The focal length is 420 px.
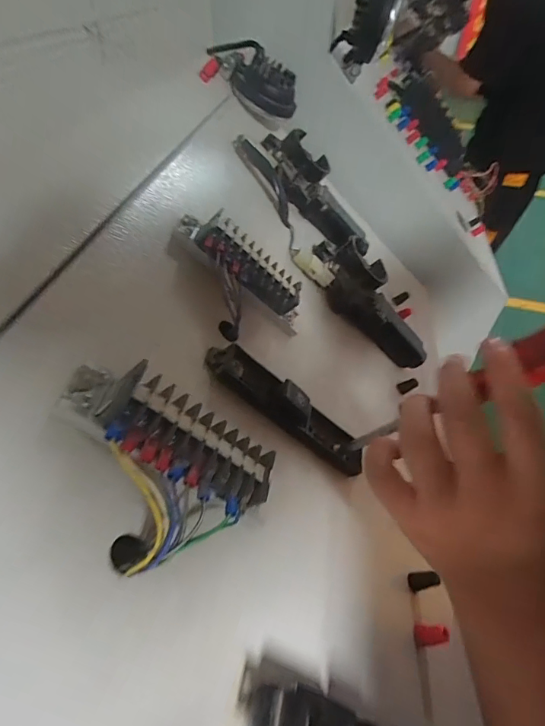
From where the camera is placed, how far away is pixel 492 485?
0.203 m

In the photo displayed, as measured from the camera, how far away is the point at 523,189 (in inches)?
65.31

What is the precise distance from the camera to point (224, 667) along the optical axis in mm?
192

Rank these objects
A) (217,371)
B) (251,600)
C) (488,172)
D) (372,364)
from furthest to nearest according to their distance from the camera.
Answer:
(488,172) → (372,364) → (217,371) → (251,600)

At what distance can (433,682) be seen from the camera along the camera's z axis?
0.273 m

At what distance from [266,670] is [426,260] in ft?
2.051

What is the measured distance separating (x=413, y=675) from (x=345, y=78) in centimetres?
63.5

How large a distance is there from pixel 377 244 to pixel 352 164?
126 millimetres

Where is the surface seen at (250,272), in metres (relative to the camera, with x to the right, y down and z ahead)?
(-0.016, -0.067, 0.315)

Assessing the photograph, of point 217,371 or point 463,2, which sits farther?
point 463,2

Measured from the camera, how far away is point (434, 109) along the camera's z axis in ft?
2.637

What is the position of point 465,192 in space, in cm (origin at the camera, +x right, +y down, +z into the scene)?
(41.8, -36.9, 92.1)

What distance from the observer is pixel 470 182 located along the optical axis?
2.983 feet

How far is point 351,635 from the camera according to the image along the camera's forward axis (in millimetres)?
247

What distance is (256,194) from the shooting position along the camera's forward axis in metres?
0.435

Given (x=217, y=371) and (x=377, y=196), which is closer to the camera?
(x=217, y=371)

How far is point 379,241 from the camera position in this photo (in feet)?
2.156

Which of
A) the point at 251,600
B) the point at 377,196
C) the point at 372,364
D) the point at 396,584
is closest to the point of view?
the point at 251,600

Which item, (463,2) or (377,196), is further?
(463,2)

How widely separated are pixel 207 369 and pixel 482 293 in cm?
59.0

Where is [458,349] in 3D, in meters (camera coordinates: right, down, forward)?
(0.301, -0.022, 0.687)

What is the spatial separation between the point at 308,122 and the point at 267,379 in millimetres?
422

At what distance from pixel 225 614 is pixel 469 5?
1.647 metres
